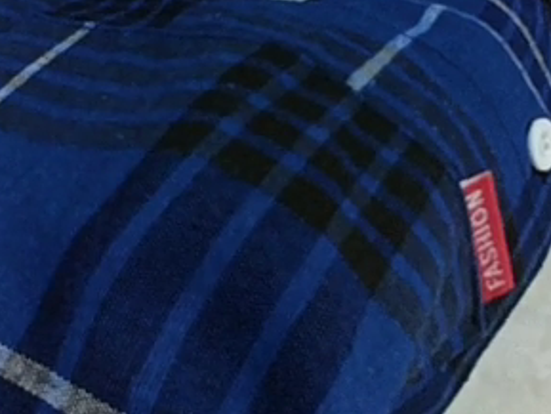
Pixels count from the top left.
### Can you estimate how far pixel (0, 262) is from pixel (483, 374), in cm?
16.9

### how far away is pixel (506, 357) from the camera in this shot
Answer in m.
0.214

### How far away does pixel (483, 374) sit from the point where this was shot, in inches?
8.2

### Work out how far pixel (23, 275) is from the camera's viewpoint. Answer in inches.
3.5

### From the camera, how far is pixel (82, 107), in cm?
11.3

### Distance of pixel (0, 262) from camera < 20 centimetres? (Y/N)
Y

